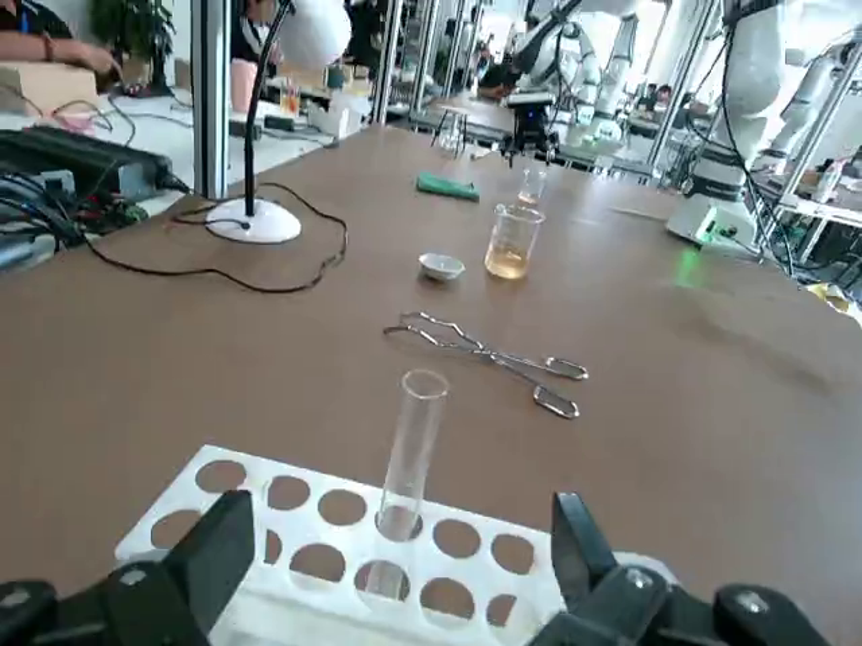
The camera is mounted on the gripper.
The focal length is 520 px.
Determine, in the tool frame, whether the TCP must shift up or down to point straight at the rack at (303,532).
down
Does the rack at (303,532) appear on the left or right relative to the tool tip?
left
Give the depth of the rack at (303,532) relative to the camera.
9.2 inches
